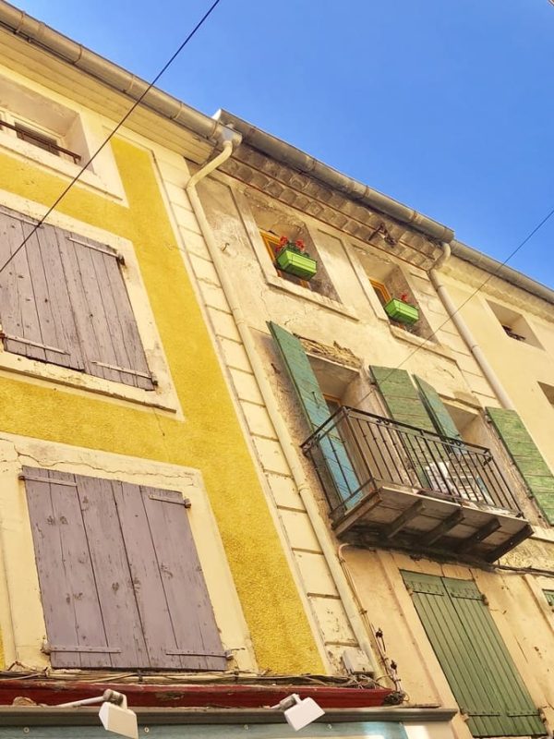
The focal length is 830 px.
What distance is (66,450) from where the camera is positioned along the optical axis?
18.9 feet

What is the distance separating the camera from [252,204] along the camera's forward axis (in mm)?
11023

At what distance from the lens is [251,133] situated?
11008 mm

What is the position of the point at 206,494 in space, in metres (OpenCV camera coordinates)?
(-0.55, 0.97, 6.38)

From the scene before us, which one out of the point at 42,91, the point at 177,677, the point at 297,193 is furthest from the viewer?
the point at 297,193

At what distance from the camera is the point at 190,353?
7590mm

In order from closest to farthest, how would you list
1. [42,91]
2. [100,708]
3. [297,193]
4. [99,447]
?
[100,708]
[99,447]
[42,91]
[297,193]

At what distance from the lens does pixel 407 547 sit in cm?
784

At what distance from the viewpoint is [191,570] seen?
227 inches

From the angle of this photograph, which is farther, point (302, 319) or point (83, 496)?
point (302, 319)

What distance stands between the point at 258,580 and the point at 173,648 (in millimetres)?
1086

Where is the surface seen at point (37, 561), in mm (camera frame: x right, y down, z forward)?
(-1445, 1156, 4984)

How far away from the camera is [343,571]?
6.94 meters

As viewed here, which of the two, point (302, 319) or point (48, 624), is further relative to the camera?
point (302, 319)

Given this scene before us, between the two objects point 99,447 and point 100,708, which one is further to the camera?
point 99,447

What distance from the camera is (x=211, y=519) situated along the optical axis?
624 centimetres

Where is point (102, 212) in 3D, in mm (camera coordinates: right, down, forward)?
(-1767, -1580, 8344)

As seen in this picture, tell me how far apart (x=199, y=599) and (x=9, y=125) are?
18.8ft

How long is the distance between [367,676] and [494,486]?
12.2 ft

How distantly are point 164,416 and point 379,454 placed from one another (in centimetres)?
301

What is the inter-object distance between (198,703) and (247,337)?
13.8 feet

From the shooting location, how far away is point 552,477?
10.6 metres

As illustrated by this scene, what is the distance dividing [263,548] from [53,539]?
1.81 meters
